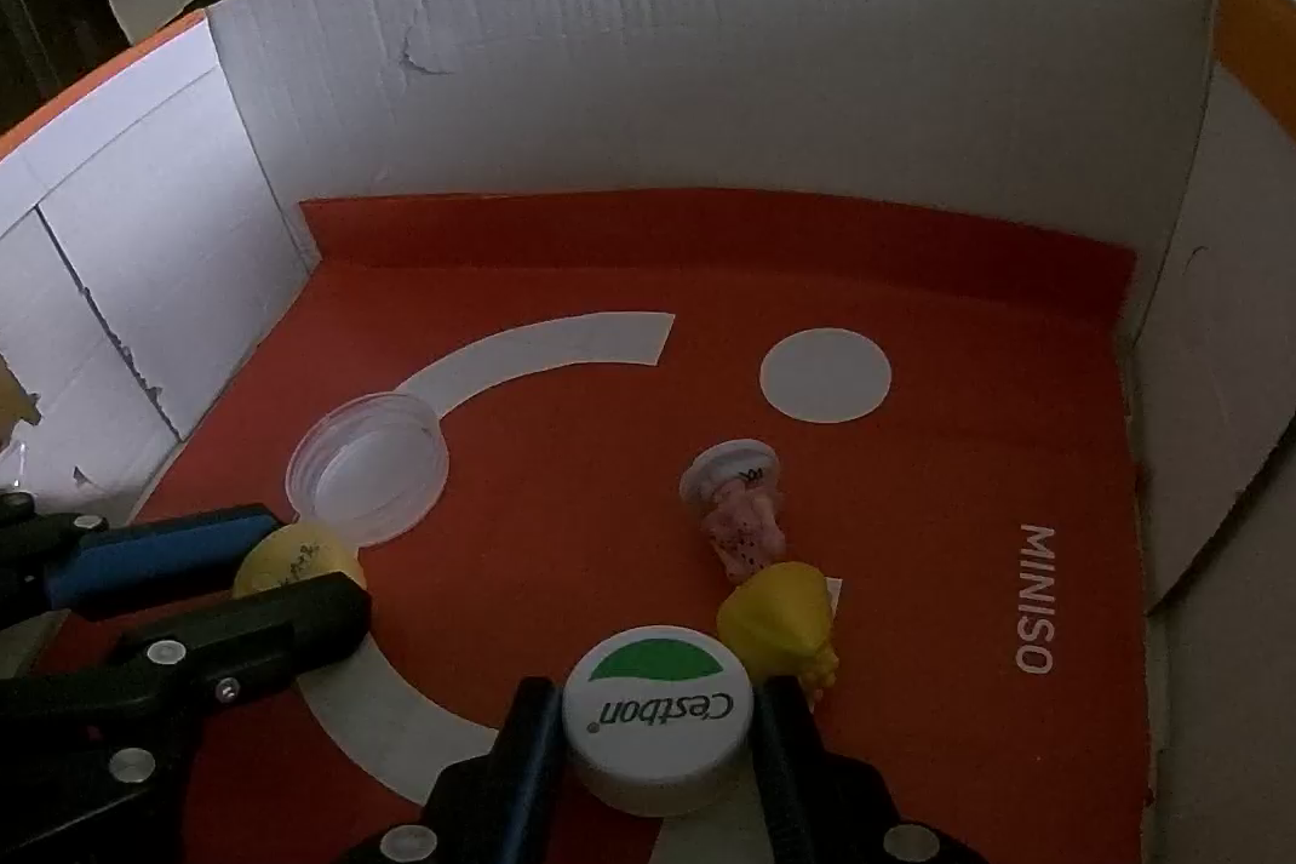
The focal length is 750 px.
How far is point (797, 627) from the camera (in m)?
0.12
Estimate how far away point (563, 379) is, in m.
0.19
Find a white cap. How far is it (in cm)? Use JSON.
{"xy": [655, 732], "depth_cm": 11.2}
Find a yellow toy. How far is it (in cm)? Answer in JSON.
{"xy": [780, 618], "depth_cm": 12.1}
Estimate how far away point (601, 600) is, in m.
0.15
